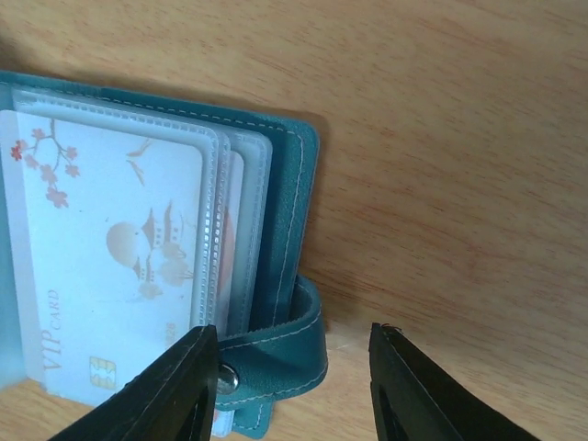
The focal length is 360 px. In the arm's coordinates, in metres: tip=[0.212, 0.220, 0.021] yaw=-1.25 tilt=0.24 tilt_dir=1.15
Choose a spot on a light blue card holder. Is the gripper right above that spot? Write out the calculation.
Light blue card holder: pixel (278, 358)
Where the gripper would land: (293, 345)
Offset right in the picture: about -0.003 m
Offset up in the picture: about 0.000 m
Picture right, in the arm's axes = (cos(yaw), sin(yaw)) = (cos(-1.25), sin(-1.25)) = (0.315, -0.949)
Picture up, in the arm's axes = (-sin(yaw), cos(yaw)) = (0.949, 0.315)
Move = offset right * picture right + offset up * picture up = -0.003 * (0.315, -0.949) + 0.000 * (0.949, 0.315) = (-0.001, 0.003) m
Goal = tip + move = (0.212, 0.220) + (-0.001, 0.003) = (0.211, 0.223) m
Length of the move = sqrt((-0.001)^2 + 0.003^2) = 0.003 m
Lined up (within 0.02 m)? 0.003 < 0.02, so yes
